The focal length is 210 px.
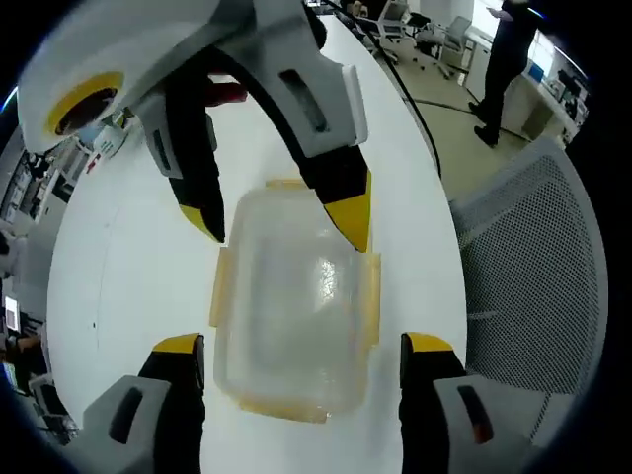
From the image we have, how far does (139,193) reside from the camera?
1.003 ft

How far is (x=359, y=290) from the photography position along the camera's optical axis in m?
0.202

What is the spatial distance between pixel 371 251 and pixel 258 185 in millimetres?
165

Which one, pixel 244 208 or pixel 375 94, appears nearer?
pixel 244 208

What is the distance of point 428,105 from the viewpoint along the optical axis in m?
1.416

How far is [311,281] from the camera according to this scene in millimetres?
211

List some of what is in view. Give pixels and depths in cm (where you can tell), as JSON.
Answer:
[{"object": "clear plastic box", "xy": [295, 306]}, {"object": "yellow latches", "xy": [219, 291], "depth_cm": 21.7}, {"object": "mesh chair", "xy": [542, 266]}, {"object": "person", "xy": [505, 59]}]

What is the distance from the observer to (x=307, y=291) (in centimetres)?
20.8

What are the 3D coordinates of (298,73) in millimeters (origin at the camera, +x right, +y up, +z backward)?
(-4, 48, -47)

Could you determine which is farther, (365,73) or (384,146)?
(365,73)

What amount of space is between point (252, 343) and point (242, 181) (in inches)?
8.10

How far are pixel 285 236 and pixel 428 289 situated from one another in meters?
0.167

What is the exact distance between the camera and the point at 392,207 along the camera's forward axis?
0.231m

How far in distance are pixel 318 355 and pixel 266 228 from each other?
15.0 cm

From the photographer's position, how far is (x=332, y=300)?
0.202 metres

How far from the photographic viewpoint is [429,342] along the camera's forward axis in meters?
0.084

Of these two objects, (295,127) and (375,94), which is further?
(375,94)

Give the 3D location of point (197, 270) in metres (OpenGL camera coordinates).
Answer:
(-0.141, -0.039, -0.230)
